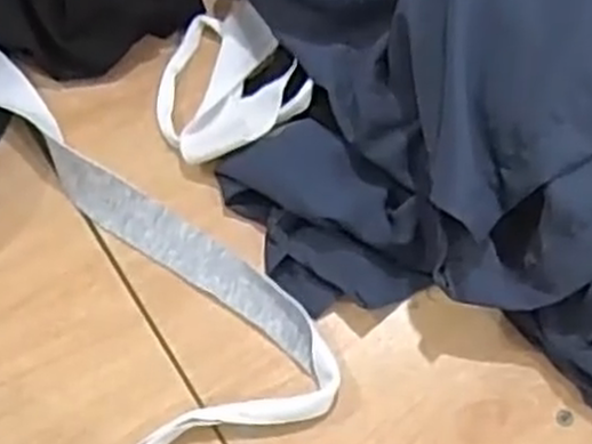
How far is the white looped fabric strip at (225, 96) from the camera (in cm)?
50.2
